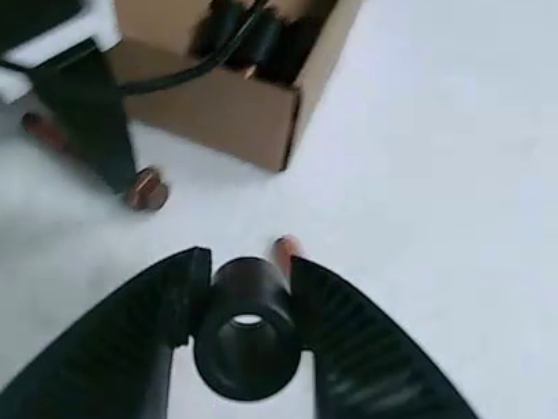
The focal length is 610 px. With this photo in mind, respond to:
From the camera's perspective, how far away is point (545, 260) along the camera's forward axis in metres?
0.285

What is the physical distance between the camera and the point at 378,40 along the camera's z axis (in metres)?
0.355

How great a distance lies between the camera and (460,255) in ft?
0.917

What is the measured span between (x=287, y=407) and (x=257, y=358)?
4.27 inches

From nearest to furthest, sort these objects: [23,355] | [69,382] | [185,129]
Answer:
[69,382], [23,355], [185,129]

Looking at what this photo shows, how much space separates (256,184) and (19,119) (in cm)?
11.5

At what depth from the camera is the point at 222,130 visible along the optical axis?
273mm

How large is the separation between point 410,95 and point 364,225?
3.65 inches

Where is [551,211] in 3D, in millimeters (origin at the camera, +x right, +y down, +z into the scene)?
(132, 1, 302)

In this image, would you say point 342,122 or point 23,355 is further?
point 342,122

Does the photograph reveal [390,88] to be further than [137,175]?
Yes

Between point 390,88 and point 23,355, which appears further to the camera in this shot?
point 390,88

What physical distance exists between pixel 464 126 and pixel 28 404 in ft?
0.924

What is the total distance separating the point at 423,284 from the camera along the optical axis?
10.55 inches

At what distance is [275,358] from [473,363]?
14.9cm

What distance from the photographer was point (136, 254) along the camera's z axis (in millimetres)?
256

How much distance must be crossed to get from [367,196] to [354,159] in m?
0.022

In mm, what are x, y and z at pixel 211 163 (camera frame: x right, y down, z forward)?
(-32, -21, 287)

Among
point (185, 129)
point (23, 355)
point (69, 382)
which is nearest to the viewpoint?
point (69, 382)

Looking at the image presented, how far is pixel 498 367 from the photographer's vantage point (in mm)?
252

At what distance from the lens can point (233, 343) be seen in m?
0.129

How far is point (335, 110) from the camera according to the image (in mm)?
319

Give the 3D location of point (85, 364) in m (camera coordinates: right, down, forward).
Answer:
(-0.030, 0.024, 0.098)
